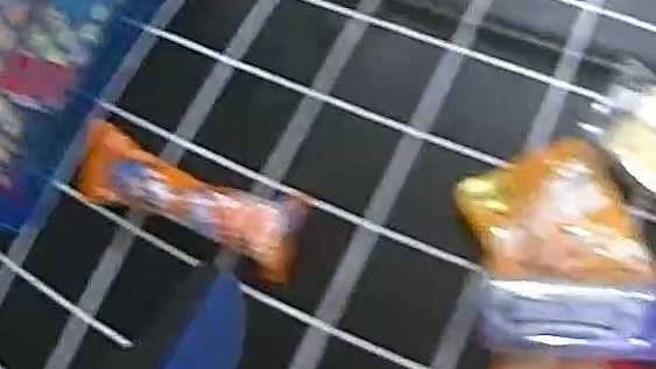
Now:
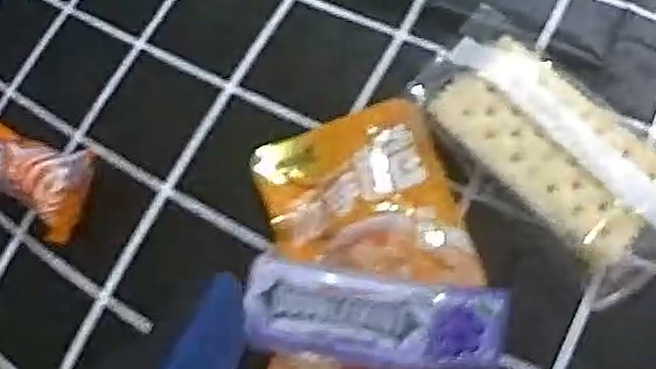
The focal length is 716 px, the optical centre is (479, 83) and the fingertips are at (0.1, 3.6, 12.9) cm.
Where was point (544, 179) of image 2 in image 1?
out of view
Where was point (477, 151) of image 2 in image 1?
[644, 179]
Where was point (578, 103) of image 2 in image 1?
out of view
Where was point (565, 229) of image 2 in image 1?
out of view
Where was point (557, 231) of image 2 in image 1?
out of view
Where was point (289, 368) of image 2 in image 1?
[509, 364]
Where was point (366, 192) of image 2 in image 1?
[558, 217]
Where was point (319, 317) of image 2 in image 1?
[551, 319]
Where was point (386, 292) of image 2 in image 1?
[598, 295]
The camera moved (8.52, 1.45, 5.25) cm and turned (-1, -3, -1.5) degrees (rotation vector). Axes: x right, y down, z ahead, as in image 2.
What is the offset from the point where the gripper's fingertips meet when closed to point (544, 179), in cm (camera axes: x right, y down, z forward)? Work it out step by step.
Match in image 1: out of view, so can't triangulate
Depth ≈ 23.1 cm
Right of the camera = (x − centre x) × depth ÷ focal length = (544 − 479) × 23.1 ÷ 716 = 2.1 cm
Down from the camera = (y − centre y) × depth ÷ focal length = (179 − 83) × 23.1 ÷ 716 = 3.1 cm
Offset = (right, down, depth) − fingertips = (2.1, 3.1, 23.1) − (0.1, 3.6, 12.9) = (2.0, -0.5, 10.2) cm
Between the fingers? no
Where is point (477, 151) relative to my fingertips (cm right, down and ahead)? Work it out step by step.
Match in image 1: (644, 179)
Lens distortion: small
Without the rotation = (644, 179) rotated by (1, 3, 1.5) degrees = (681, 172)
Disparity in x = 681 − 477 = 204 px
Pixels from centre = 681 − 479 = 202 px
Depth = (focal length × move right − pixels from centre × move ahead) ÷ disparity = (716 × 8.52 − 202 × 5.25) ÷ 204 = (6100.32 − 1060.5) ÷ 204 = 5039.82 ÷ 204 = 24.7 cm
Right of the camera = (x − centre x) × depth ÷ focal length = (477 − 479) × 24.7 ÷ 716 = -0.1 cm
Down from the camera = (y − centre y) × depth ÷ focal length = (151 − 83) × 24.7 ÷ 716 = 2.3 cm
Offset = (right, down, depth) − fingertips = (-0.1, 2.3, 24.7) − (0.1, 3.6, 12.9) = (-0.2, -1.3, 11.8) cm
Between the fingers? no
